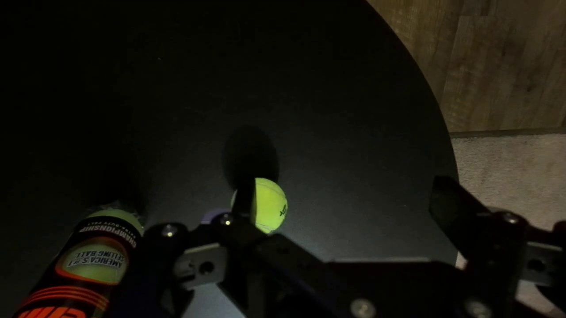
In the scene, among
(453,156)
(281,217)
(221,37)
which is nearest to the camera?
(221,37)

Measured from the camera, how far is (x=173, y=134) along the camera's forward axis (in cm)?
37.6

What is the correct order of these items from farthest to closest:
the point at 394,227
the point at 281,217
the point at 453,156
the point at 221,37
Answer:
the point at 394,227 > the point at 453,156 > the point at 281,217 > the point at 221,37

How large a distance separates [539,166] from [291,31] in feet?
5.395

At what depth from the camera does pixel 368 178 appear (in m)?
0.447

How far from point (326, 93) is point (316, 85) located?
16mm

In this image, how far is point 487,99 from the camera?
132.1cm

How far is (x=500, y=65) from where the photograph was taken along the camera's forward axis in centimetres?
126.6

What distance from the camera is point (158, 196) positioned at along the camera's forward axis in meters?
0.405

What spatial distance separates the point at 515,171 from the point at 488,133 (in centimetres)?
26.7

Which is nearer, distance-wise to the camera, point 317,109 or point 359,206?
point 317,109

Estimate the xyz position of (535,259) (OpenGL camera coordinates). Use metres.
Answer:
(0.087, -0.034, -0.113)

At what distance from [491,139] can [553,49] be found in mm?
403

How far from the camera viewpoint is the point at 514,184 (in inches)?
59.74

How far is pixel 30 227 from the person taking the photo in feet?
1.287

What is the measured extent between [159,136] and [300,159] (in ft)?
0.564

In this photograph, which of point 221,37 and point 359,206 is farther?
point 359,206

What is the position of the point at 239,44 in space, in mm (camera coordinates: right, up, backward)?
(-49, 124, -349)

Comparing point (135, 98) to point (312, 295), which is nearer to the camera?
point (312, 295)

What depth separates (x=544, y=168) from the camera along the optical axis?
4.947 feet

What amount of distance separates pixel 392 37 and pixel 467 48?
41.24 inches

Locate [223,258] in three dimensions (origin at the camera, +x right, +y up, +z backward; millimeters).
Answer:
(-21, -35, -114)

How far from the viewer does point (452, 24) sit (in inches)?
45.93
